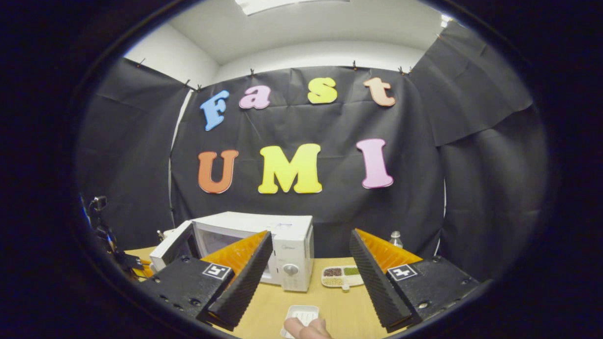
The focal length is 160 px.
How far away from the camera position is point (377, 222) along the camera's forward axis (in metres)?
0.703

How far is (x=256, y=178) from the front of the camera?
2.801 feet

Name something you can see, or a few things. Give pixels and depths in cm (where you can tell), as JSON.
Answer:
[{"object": "dish", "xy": [341, 276], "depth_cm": 42.0}, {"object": "empty tray", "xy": [301, 317]}, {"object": "white microwave", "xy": [291, 246], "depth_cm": 36.6}]

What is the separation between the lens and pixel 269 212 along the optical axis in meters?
0.808

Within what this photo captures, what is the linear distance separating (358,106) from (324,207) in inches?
27.22

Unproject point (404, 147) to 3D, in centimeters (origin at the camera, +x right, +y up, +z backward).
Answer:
(57.4, 13.9, -73.1)

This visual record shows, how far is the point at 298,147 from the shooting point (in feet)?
2.851

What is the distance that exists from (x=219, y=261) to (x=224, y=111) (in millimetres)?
1093

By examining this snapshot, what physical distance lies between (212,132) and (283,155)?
52.5cm

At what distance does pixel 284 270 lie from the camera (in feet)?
1.132

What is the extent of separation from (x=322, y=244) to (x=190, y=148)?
3.484 feet

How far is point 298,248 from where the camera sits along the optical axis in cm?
36.2

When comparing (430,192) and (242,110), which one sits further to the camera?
(242,110)

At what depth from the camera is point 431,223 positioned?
59.2cm

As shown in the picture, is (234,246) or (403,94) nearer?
(234,246)

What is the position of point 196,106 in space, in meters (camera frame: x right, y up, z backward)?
(-0.812, 0.548, -0.914)

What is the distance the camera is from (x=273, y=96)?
941mm
